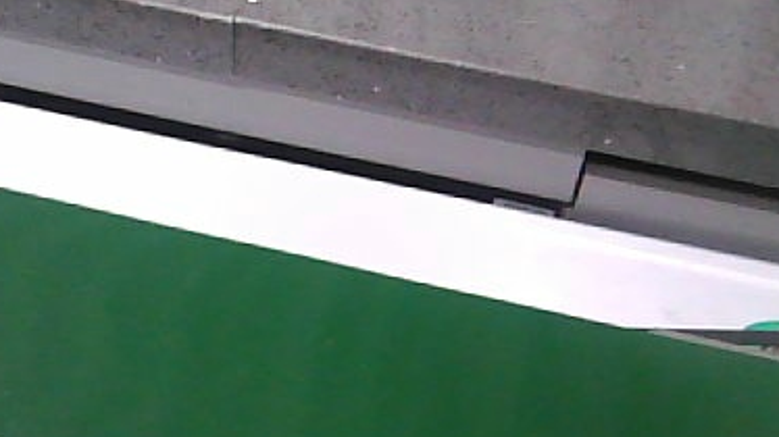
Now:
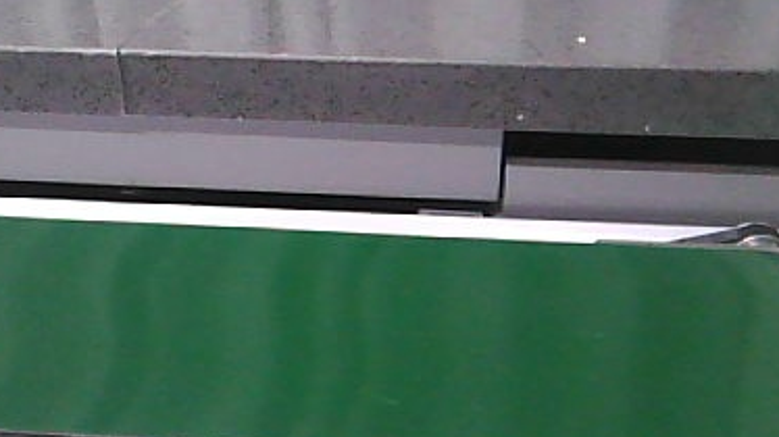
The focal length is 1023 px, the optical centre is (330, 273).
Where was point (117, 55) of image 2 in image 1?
[232, 22]
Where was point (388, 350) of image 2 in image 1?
[451, 435]
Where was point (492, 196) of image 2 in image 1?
[566, 198]
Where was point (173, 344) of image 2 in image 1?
[267, 399]
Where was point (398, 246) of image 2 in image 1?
[473, 307]
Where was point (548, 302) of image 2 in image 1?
[598, 399]
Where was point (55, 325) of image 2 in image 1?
[167, 360]
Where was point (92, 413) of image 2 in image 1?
out of view
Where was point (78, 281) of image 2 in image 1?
[187, 309]
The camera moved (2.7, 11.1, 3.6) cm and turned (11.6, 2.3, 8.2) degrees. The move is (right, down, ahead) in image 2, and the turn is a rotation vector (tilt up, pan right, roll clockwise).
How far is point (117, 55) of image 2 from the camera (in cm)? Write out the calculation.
In image 1: (232, 22)
Lens distortion: small
With the camera's turn undone = (232, 22) rotated by (-11.6, -2.3, -8.2) degrees = (174, 251)
Parallax in y = 251 - 55 = 196 px
Pixels from centre = 251 - 273 = -22 px
Depth = (focal length × move down - pixels from centre × move ahead) / parallax = (1023 × 11.1 - (-22) × 3.6) / 196 = (11355.3 - (-79.2)) / 196 = 11434.5 / 196 = 58.3 cm
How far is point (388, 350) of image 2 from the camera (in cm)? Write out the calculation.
In image 1: (451, 435)
Lens distortion: small
With the camera's turn undone = (451, 435) rotated by (-11.6, -2.3, -8.2) degrees = (453, 638)
Parallax in y = 638 - 350 = 288 px
Pixels from centre = 638 - 273 = 365 px
Depth = (focal length × move down - pixels from centre × move ahead) / parallax = (1023 × 11.1 - 365 × 3.6) / 288 = (11355.3 - 1314) / 288 = 10041.3 / 288 = 34.9 cm
